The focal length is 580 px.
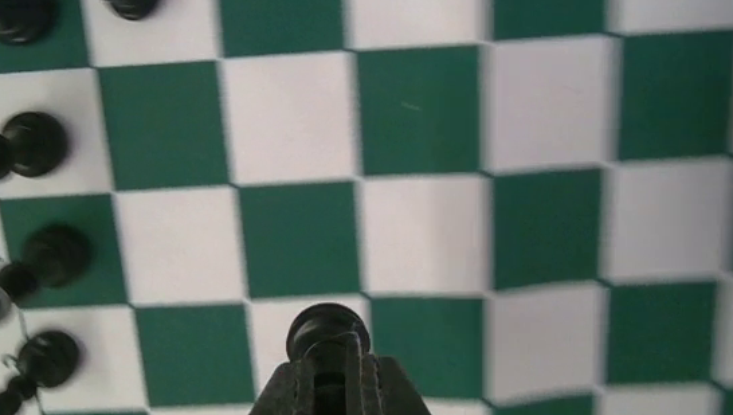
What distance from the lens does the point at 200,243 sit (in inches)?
6.85

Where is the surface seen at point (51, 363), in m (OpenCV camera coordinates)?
(-0.098, 0.048, 0.173)

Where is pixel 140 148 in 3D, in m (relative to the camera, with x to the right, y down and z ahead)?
(-0.067, -0.017, 0.165)

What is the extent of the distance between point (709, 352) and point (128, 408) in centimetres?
18.8

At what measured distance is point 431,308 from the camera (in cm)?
18.2

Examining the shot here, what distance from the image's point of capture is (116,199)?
16.9cm

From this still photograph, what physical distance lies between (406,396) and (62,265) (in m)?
0.128

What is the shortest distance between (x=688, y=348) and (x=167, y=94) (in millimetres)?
178

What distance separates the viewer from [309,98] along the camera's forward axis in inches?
6.43

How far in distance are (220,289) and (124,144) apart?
0.173 feet

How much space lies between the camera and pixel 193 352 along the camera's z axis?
183mm

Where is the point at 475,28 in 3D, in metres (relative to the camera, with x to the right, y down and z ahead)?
(0.030, -0.049, 0.160)

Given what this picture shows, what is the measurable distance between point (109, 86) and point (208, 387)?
100mm

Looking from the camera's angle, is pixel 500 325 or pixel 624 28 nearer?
pixel 624 28

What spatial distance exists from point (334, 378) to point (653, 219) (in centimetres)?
12.3

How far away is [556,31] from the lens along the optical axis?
161 millimetres

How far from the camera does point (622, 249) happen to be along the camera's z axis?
0.179 meters

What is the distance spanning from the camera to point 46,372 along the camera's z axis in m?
0.171

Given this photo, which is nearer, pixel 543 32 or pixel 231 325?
pixel 543 32

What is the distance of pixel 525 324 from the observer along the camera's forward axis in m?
0.184
